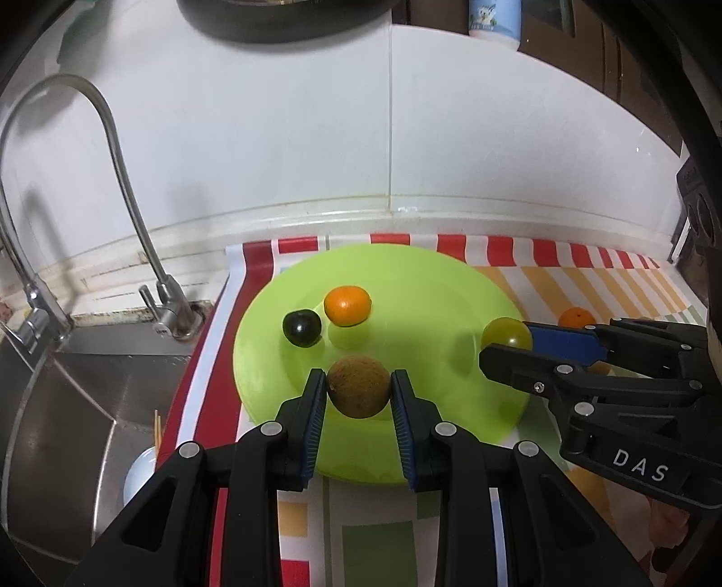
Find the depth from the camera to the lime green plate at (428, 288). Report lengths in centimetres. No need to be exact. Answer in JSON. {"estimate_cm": 24}
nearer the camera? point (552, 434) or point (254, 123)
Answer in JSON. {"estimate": "point (552, 434)"}
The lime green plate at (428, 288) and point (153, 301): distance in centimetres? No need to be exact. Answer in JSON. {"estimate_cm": 24}
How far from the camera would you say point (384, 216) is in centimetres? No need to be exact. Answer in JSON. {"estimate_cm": 27}
